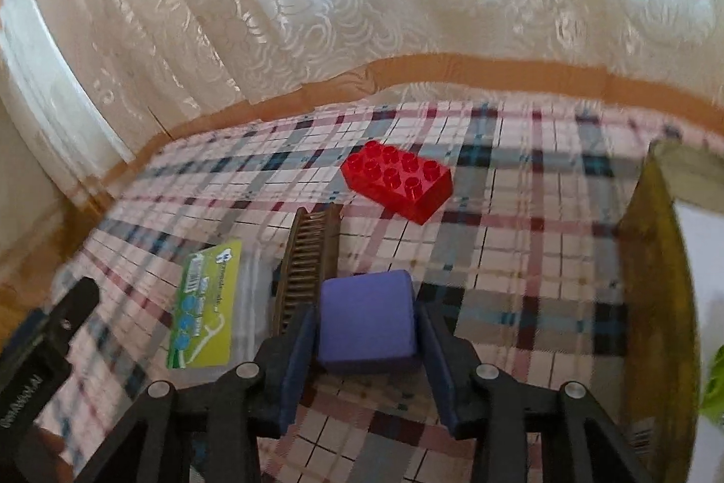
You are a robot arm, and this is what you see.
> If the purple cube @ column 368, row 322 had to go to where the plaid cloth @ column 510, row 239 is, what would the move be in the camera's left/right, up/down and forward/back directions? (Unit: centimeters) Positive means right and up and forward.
[+7.1, +3.0, +2.8]
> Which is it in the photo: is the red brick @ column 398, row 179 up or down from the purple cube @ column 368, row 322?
up
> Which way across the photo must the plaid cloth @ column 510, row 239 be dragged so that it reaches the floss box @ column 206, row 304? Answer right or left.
left
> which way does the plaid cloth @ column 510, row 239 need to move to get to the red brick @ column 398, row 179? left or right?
left
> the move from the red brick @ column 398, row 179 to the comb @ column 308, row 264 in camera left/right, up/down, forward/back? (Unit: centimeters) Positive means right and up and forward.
[-4.8, -4.6, -0.6]
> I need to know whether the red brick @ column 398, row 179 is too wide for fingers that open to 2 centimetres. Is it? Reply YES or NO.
YES
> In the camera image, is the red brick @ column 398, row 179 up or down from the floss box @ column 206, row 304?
up
